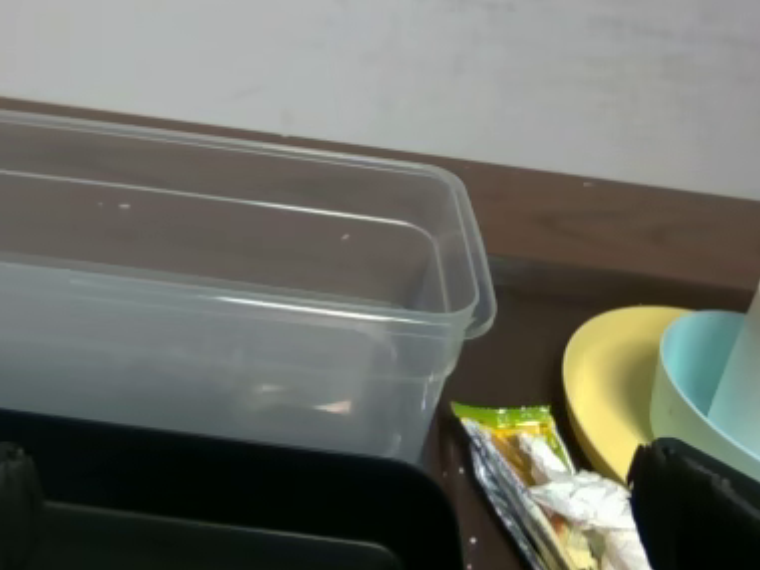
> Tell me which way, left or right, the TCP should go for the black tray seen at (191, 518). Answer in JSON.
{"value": "left"}
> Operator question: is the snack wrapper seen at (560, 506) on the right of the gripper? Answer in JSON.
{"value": true}
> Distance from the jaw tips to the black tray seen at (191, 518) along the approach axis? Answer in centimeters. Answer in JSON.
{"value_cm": 11.7}
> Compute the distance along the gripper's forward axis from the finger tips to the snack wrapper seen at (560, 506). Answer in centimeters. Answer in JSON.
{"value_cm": 11.3}
